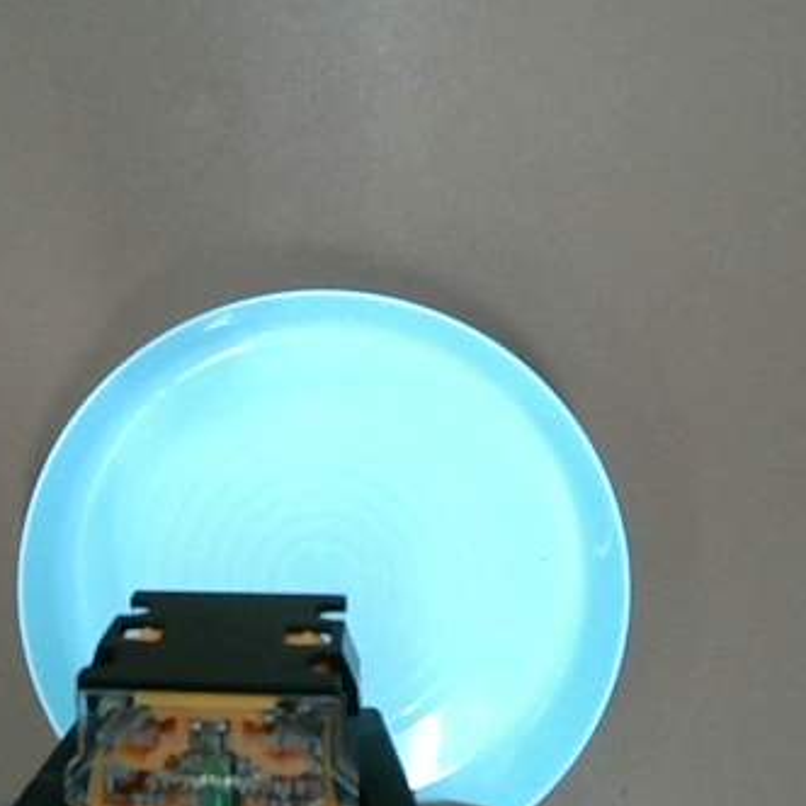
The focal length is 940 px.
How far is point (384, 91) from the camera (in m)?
0.287
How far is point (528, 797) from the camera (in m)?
0.292
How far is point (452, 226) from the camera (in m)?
0.291
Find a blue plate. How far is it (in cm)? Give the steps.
Pixel: (321, 443)
Edge pixels: (39, 476), (627, 595)
Size in pixels = √((627 - 39)² + (595 - 476)²) = 600 px
True size ≈ 18.2 cm
Distance from the camera = focal length · true size / size in pixels = 940 · 18.2 / 600 = 28.5 cm
